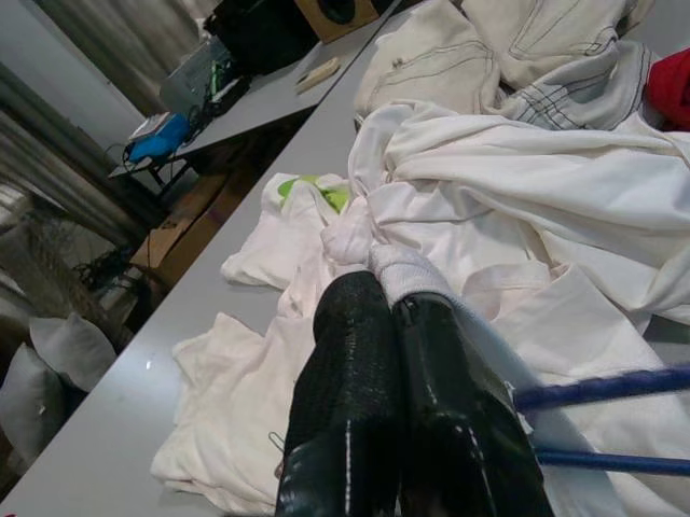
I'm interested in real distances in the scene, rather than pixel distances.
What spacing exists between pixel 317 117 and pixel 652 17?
1.776 ft

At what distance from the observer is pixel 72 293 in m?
1.253

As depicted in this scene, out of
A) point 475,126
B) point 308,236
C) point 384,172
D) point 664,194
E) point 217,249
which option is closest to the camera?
point 664,194

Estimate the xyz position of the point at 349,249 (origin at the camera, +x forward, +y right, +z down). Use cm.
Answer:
(36.7, 0.1, -0.9)

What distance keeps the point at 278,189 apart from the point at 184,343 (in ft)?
0.876

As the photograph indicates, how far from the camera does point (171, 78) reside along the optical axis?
1449 mm

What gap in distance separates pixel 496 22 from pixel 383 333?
1.598 feet

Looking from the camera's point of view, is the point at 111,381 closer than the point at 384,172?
No

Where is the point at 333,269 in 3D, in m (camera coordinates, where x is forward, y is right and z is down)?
(0.392, -0.014, 0.009)

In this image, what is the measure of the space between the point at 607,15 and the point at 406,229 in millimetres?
248

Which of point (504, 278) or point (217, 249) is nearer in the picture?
point (504, 278)

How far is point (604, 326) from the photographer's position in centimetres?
23.4

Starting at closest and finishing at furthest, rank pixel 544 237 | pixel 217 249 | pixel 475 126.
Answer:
pixel 544 237
pixel 475 126
pixel 217 249

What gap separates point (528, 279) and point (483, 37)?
1.032ft

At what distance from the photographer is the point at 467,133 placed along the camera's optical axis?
1.077 feet

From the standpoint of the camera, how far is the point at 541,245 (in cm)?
27.0

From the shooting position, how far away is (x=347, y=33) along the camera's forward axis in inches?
43.63

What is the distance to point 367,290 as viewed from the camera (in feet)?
0.276

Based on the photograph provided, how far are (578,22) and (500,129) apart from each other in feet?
0.561

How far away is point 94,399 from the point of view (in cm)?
65.5

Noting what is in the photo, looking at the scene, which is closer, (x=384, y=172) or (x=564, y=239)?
(x=564, y=239)

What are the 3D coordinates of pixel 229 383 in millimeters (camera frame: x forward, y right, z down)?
(438, -120, 124)

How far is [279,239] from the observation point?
59.5cm
